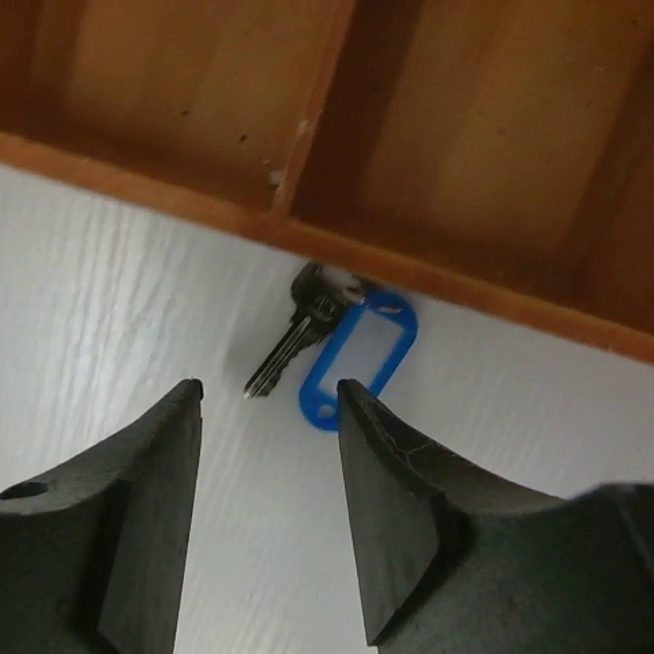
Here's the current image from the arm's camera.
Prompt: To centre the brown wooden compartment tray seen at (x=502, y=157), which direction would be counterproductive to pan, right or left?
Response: left

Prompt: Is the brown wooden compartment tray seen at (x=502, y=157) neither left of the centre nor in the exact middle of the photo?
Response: yes

